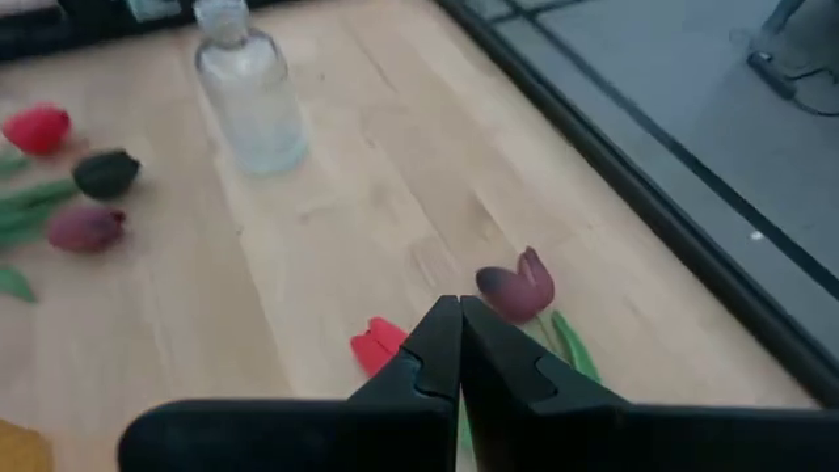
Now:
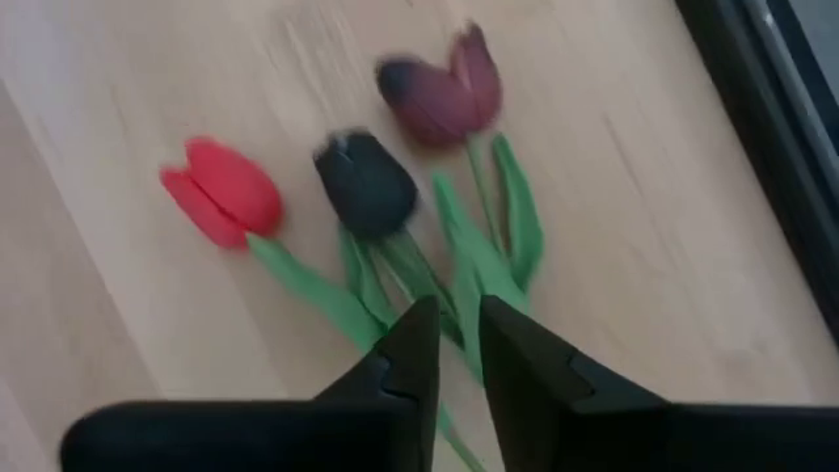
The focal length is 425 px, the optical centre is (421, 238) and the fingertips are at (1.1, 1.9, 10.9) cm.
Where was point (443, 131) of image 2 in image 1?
[522, 307]
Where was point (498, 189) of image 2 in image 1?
[560, 341]
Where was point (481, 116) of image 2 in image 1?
[543, 298]
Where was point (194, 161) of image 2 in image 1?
[374, 329]
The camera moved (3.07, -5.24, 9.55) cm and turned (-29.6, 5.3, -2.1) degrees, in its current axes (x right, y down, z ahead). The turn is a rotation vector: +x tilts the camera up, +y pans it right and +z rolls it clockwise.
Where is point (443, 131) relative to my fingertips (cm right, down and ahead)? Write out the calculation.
Same point in image 1: (522, 307)
Lens distortion: small
Without the rotation = (522, 307) rotated by (29.6, -5.3, 2.1) degrees = (486, 84)
Parallax in y = 84 − 131 = -47 px
Pixels from centre = 84 − 238 = -154 px
Depth = (focal length × move down − pixels from centre × move ahead) ÷ parallax = (425 × (-5.24) − (-154) × 9.55) ÷ (-47) = (-2227 − (-1470.7)) ÷ (-47) = -756.3 ÷ (-47) = 16.1 cm
Right of the camera = (x − centre x) × depth ÷ focal length = (443 − 421) × 16.1 ÷ 425 = 0.8 cm
Down from the camera = (y − centre y) × depth ÷ focal length = (131 − 238) × 16.1 ÷ 425 = -4.1 cm
Offset = (right, down, depth) − fingertips = (0.8, -4.1, 16.1) − (1.1, 1.9, 10.9) = (-0.3, -6.0, 5.2) cm
If I closed now, would that point be between the fingertips? no
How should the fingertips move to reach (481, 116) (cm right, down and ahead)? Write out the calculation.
Same point in image 1: (543, 298)
Lens distortion: small
Without the rotation = (543, 298) rotated by (29.6, -5.3, 2.1) degrees = (509, 75)
Parallax in y = 75 − 116 = -41 px
Pixels from centre = 75 − 238 = -163 px
Depth = (focal length × move down − pixels from centre × move ahead) ÷ parallax = (425 × (-5.24) − (-163) × 9.55) ÷ (-41) = (-2227 − (-1556.65)) ÷ (-41) = -670.35 ÷ (-41) = 16.4 cm
Right of the camera = (x − centre x) × depth ÷ focal length = (481 − 421) × 16.4 ÷ 425 = 2.3 cm
Down from the camera = (y − centre y) × depth ÷ focal length = (116 − 238) × 16.4 ÷ 425 = -4.7 cm
Offset = (right, down, depth) − fingertips = (2.3, -4.7, 16.4) − (1.1, 1.9, 10.9) = (1.2, -6.6, 5.5) cm
If I closed now, would that point be between the fingertips? no
